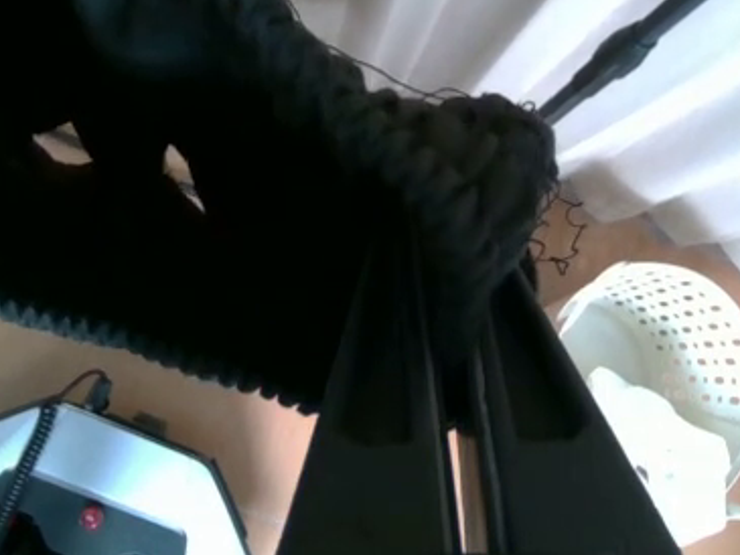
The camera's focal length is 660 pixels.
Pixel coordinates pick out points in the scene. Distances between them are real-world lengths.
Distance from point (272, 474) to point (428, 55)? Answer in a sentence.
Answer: distance from point (428, 55) to point (272, 474) is roughly 78.8cm
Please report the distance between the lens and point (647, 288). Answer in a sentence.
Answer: The range from the camera to point (647, 288) is 116.4cm.
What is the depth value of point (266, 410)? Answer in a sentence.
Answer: Along the camera's viewing axis, point (266, 410) is 121.6cm out.
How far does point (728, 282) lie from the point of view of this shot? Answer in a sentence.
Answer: Point (728, 282) lies at roughly 143.0cm from the camera.
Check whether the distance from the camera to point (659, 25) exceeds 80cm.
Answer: no
